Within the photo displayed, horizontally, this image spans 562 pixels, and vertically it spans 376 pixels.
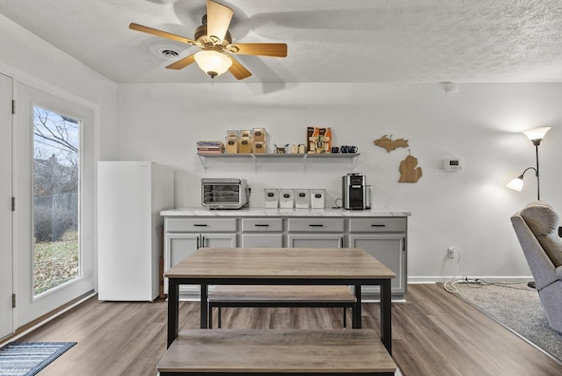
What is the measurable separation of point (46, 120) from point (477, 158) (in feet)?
15.1

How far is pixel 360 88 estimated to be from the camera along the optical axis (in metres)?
3.85

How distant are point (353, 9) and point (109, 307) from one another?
133 inches

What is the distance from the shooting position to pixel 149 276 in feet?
10.4

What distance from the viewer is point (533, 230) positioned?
2.49 metres

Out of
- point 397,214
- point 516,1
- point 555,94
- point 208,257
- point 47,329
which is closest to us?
point 208,257

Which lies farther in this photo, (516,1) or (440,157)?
(440,157)

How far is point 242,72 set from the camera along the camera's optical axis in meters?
2.61

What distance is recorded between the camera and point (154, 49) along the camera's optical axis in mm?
2924

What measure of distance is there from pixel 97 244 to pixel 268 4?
9.70 feet

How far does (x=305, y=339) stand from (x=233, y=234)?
193 centimetres

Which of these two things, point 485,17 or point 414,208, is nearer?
point 485,17

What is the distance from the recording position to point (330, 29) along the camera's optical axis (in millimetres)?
2521

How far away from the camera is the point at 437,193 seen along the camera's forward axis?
3.85 meters

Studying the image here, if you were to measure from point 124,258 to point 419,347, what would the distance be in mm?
2774

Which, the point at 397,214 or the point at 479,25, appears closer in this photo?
the point at 479,25

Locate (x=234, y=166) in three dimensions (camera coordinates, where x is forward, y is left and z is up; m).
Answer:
(3.88, 0.57, 0.26)

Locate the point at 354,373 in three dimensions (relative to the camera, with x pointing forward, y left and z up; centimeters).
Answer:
(120, -28, -71)

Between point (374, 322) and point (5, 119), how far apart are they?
3.35 m

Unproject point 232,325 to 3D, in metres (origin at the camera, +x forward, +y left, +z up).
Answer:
(2.63, 0.41, -1.15)

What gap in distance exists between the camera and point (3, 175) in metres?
2.35

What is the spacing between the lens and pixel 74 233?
3.14 metres

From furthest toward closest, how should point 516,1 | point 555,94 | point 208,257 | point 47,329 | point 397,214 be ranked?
point 555,94, point 397,214, point 47,329, point 516,1, point 208,257
